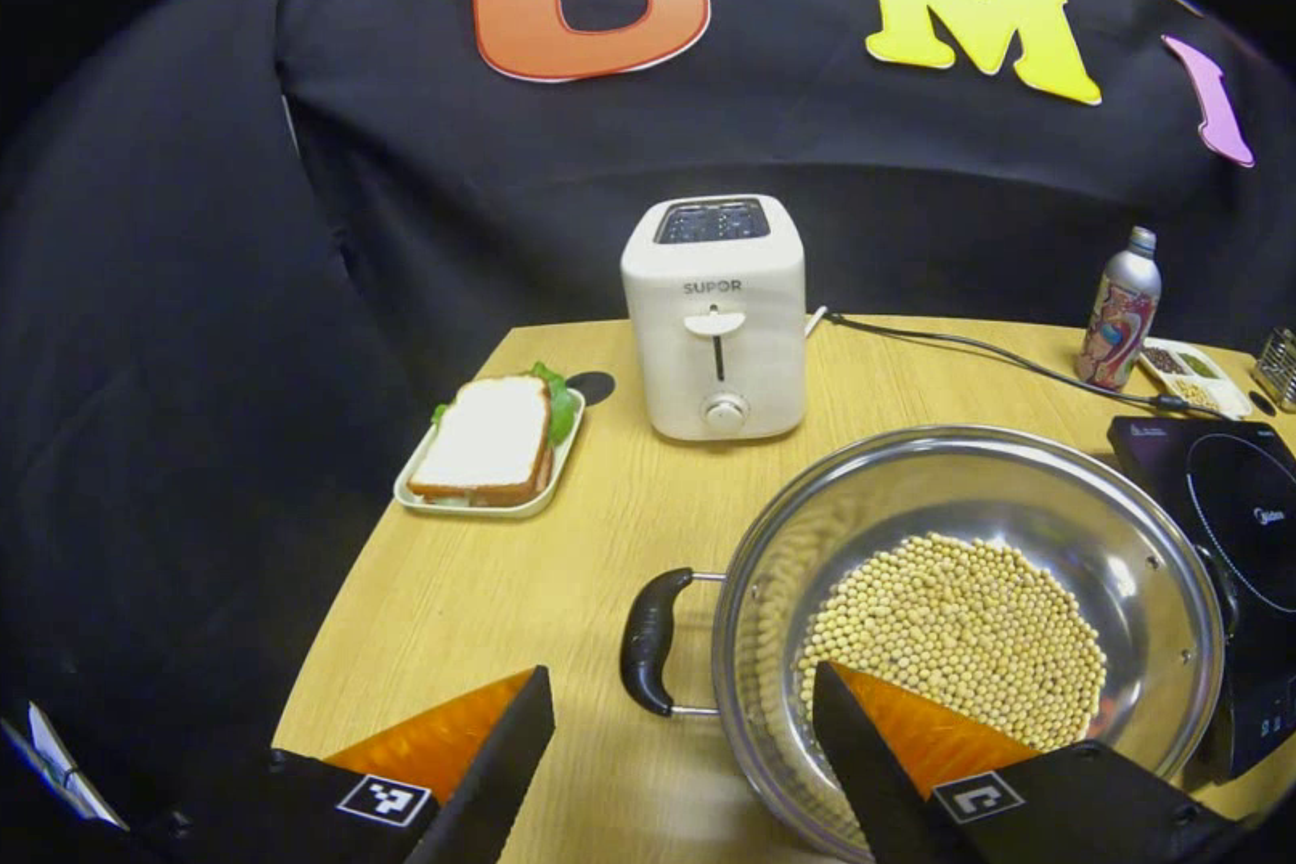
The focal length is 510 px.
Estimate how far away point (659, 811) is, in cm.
17.0
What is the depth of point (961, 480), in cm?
24.7
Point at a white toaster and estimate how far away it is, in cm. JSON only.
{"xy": [713, 251], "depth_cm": 28.3}
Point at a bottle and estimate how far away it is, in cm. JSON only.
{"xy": [1105, 352], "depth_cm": 34.0}
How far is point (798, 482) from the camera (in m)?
0.230
